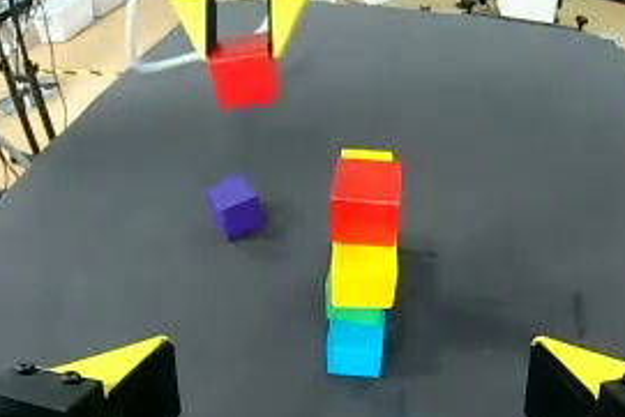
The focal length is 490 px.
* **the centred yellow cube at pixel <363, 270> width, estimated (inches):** 1.2
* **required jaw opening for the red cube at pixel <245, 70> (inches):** 1.3
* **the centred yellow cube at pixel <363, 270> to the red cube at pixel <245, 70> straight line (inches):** 4.4
